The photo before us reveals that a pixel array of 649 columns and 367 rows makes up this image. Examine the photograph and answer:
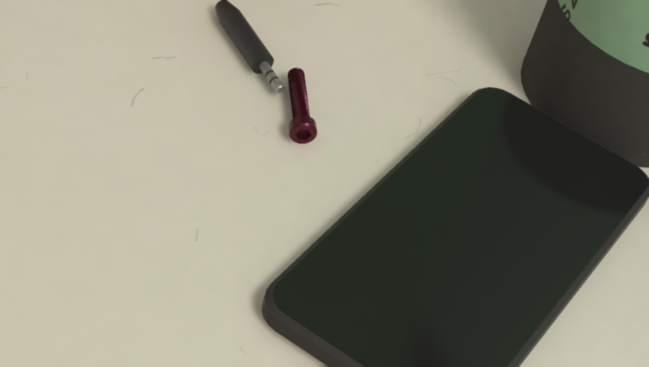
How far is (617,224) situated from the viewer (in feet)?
1.553

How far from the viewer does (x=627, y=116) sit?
0.497 m

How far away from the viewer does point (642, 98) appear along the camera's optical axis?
49.1cm

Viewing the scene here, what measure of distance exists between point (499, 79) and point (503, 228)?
89 millimetres

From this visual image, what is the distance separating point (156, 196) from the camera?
0.447m

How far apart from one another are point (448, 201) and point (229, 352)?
0.315 feet

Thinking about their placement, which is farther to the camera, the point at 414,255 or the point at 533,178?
the point at 533,178

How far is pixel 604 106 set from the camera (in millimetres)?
498

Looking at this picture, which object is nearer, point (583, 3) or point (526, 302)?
point (526, 302)

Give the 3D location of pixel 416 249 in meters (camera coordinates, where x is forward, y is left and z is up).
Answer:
(0.444, -0.028, -0.020)

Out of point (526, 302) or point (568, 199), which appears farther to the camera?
point (568, 199)

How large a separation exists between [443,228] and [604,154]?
0.078 m

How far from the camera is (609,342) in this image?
44.5 cm

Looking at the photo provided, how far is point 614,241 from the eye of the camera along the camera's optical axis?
47.4 centimetres

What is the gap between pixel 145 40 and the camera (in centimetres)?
50.2

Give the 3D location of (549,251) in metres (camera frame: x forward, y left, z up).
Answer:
(0.456, -0.071, -0.022)

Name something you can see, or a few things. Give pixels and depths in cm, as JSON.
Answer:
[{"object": "bolt", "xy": [300, 109], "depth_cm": 48.2}]

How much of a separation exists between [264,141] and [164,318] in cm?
8.7
